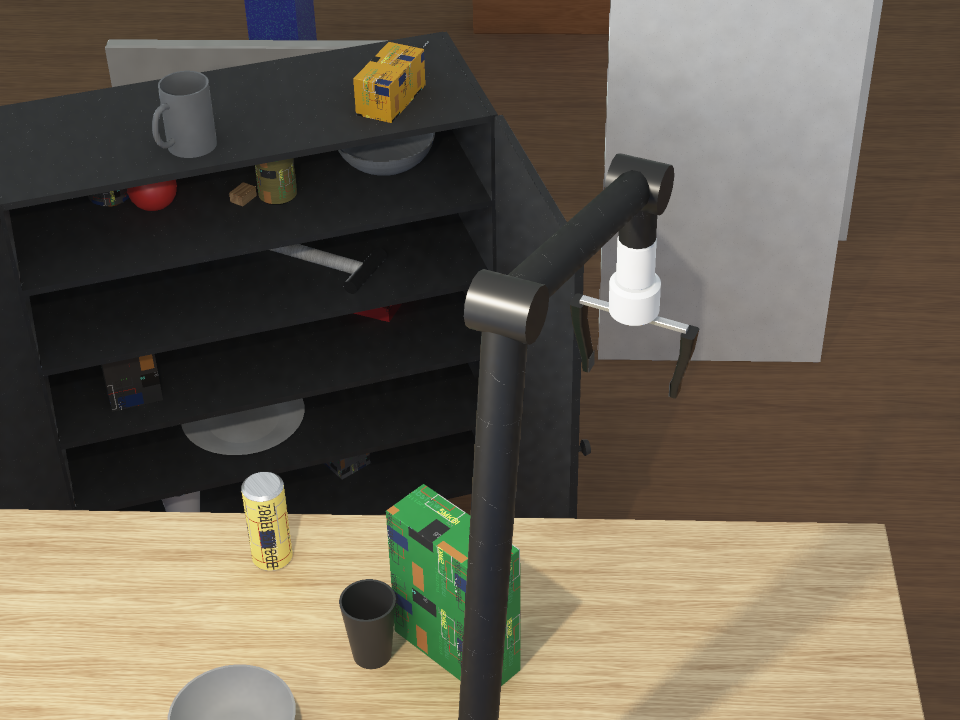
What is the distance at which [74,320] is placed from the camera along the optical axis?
112.65 inches

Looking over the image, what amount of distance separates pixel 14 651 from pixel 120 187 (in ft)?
2.71

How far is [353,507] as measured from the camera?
10.529 ft

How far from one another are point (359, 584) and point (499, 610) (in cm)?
45.2

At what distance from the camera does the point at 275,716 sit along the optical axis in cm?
195.7

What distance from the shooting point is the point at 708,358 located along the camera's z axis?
3.54m

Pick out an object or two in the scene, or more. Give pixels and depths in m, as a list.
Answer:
- can (267,521): 2.088 m

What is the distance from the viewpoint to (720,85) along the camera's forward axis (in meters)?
3.11

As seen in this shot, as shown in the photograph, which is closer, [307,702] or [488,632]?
[488,632]

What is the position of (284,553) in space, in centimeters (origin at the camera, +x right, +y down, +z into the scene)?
(-25.2, 24.9, 213.7)

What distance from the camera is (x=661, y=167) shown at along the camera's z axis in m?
1.69

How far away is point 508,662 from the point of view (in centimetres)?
198.4

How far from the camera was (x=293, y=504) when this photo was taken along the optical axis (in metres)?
3.22

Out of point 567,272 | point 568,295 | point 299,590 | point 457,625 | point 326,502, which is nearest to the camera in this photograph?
point 567,272

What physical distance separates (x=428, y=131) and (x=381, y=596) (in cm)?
95.4

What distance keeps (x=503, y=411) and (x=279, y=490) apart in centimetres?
68.3

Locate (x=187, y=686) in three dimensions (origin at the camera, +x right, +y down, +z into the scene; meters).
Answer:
(-0.345, 0.386, 1.959)

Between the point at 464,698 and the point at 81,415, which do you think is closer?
the point at 464,698
